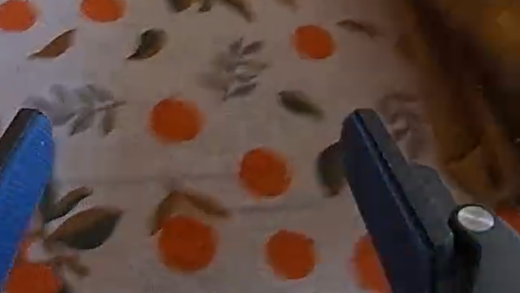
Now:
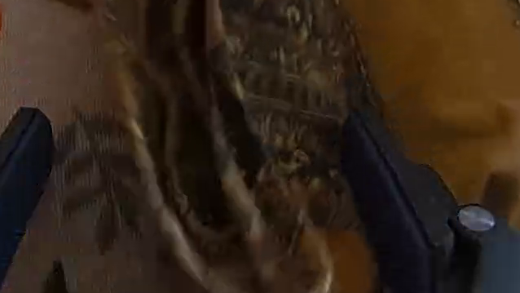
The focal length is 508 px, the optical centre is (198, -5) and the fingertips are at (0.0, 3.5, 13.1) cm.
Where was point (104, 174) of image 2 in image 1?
[408, 122]
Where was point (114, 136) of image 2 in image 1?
[412, 102]
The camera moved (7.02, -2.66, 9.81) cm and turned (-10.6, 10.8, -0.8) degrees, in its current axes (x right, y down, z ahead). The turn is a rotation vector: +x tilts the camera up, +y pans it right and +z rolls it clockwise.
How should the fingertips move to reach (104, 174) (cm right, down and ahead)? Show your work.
In image 1: (408, 122)
Lens distortion: too large to triangulate
Depth by eye ≈ 11.3 cm
Right of the camera ≈ -2.2 cm
Down from the camera ≈ 4.2 cm
From the fingertips = (right, down, depth) − fingertips = (-2.2, 4.2, 11.3) − (0.0, 3.5, 13.1) = (-2.2, 0.7, -1.8) cm
Would closing now pinch that exact spot? maybe
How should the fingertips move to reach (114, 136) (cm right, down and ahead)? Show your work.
In image 1: (412, 102)
Lens distortion: too large to triangulate
Depth by eye ≈ 11.9 cm
Right of the camera = (x − centre x) × depth / focal length = (114 − 198) × 11.9 / 508 = -2.0 cm
Down from the camera = (y − centre y) × depth / focal length = (136 − (-5)) × 11.9 / 508 = 3.3 cm
From the fingertips = (right, down, depth) − fingertips = (-2.0, 3.3, 11.9) − (0.0, 3.5, 13.1) = (-2.0, -0.2, -1.2) cm
Would closing now pinch that exact spot? maybe
